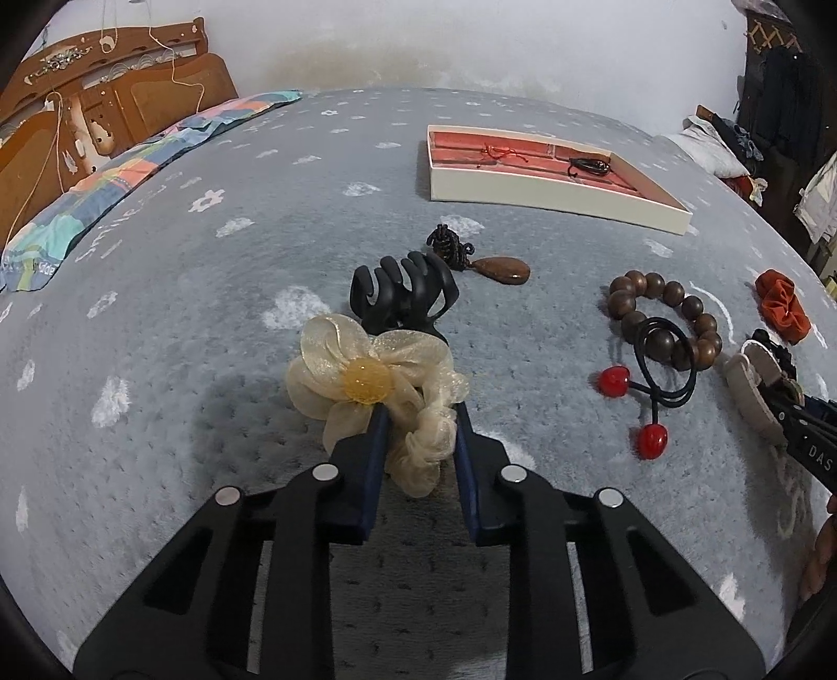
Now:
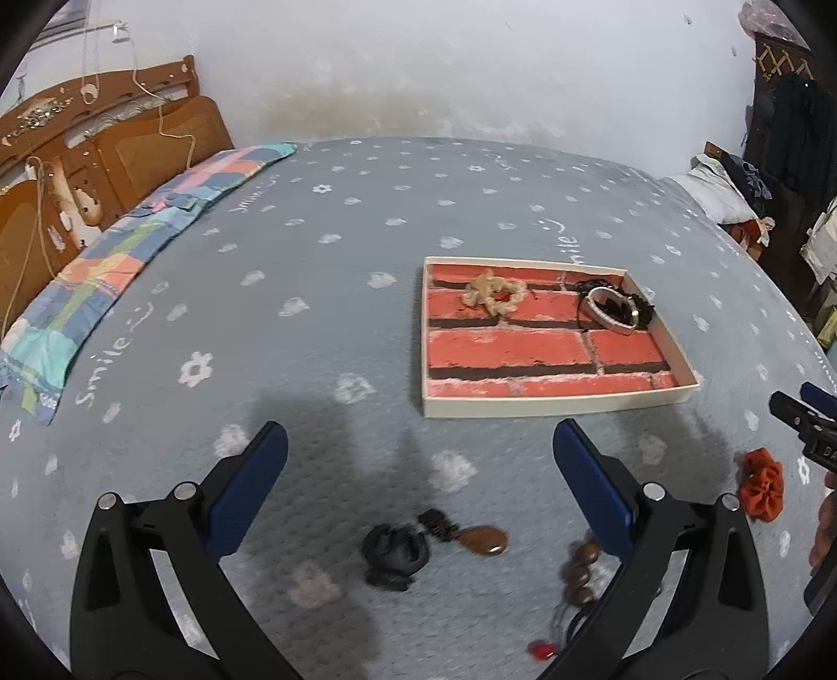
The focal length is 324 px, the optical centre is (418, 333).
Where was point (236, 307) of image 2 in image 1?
[250, 167]
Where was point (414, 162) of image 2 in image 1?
[414, 99]
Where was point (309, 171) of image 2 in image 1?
[315, 107]
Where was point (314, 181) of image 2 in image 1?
[320, 110]
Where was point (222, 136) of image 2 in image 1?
[229, 89]
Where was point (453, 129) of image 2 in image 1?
[451, 81]
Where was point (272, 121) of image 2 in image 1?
[278, 75]
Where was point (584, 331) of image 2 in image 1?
[574, 177]
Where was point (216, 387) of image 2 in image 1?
[225, 203]
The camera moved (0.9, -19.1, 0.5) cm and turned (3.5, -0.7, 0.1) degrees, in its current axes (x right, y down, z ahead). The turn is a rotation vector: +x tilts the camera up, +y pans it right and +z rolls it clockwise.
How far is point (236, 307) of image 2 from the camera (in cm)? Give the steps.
In image 1: (250, 167)
Lens distortion: too large to triangulate
Depth ≈ 41.1 cm
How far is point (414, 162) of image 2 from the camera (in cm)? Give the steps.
In image 1: (414, 99)
Lens distortion: too large to triangulate
Depth ≈ 91.9 cm
